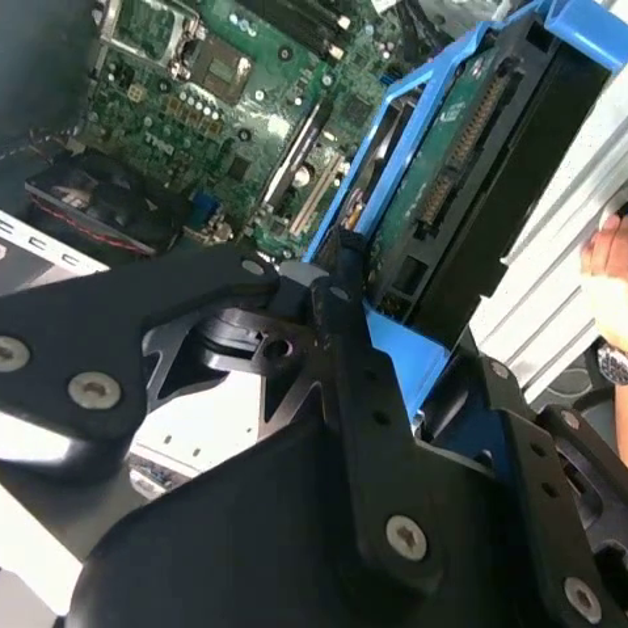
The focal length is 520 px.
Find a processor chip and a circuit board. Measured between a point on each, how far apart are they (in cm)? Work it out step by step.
Processor chip: pixel (222, 71), depth ≈ 41.7 cm
Circuit board: pixel (213, 134), depth ≈ 44.4 cm
Offset in the image plane ≈ 4.5 cm
Depth offset = 44.4 − 41.7 = 2.7 cm
Distance = √(offset in the image plane² + depth offset²) = √(4.5² + 2.7²) = 5.2 cm
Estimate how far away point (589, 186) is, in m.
0.474
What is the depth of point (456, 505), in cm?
8.0
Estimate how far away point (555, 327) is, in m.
0.553
